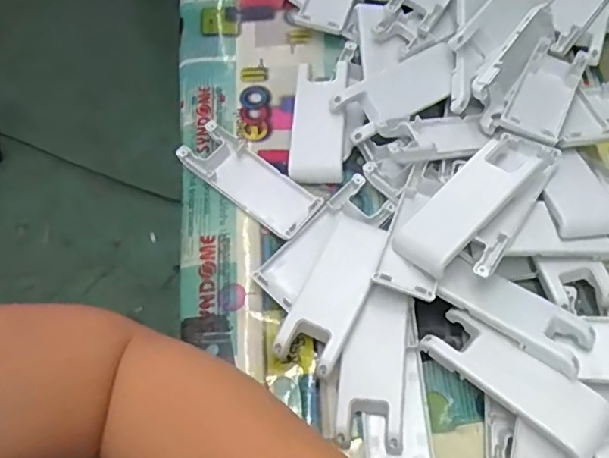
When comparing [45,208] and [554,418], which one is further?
[45,208]

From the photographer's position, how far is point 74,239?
1.219m

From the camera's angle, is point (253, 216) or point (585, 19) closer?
point (253, 216)

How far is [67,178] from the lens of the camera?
1.291 metres

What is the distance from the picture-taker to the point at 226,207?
1.299ft

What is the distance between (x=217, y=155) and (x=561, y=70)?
26.3cm

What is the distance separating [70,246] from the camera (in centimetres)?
121.7

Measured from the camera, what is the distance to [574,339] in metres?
0.332

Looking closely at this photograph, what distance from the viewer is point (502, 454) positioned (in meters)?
0.313

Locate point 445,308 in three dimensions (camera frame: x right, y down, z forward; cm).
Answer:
(8.9, 5.0, 35.4)

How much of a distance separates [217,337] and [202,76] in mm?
213

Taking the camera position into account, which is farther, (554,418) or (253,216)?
(253,216)

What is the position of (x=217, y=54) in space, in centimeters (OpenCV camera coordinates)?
(-7.2, -14.4, 46.4)

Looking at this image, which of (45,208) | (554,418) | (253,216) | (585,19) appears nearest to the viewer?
(554,418)

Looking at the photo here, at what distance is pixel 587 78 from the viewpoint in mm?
433

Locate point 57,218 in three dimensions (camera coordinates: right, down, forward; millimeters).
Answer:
(-544, -22, 1234)

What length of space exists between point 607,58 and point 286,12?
264 mm

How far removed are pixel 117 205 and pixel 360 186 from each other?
97.2cm

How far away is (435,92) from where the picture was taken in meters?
0.408

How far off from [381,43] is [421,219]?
0.159 m

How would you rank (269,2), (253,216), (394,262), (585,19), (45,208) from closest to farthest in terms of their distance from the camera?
1. (394,262)
2. (253,216)
3. (585,19)
4. (269,2)
5. (45,208)

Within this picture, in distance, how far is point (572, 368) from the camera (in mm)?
309

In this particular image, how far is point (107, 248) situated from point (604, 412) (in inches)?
42.52
